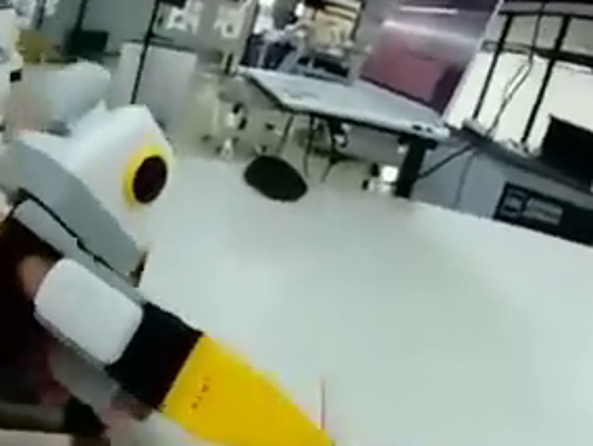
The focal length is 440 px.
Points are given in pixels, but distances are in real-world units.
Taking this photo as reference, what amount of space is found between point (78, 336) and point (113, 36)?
19.584 feet

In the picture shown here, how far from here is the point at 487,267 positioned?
0.53m

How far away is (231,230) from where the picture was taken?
43.8cm

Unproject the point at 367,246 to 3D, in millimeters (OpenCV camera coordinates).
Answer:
(78, 26, 484)

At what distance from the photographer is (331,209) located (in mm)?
573

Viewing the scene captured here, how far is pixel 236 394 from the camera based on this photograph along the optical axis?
0.12 m

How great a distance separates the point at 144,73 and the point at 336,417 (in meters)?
3.69

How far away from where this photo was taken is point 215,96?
4228 mm

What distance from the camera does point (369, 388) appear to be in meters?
0.27

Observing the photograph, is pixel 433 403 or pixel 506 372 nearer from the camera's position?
pixel 433 403

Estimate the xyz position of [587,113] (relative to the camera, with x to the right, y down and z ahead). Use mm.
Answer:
(2676, -1086, 3375)

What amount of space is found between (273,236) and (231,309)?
14.7 cm

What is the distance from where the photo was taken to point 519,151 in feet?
8.75

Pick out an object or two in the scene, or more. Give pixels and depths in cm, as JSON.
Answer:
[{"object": "monitor", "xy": [431, 46], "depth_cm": 67.7}]

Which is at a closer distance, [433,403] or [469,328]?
[433,403]

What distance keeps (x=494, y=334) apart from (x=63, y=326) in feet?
1.21

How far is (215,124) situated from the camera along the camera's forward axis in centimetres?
420.4
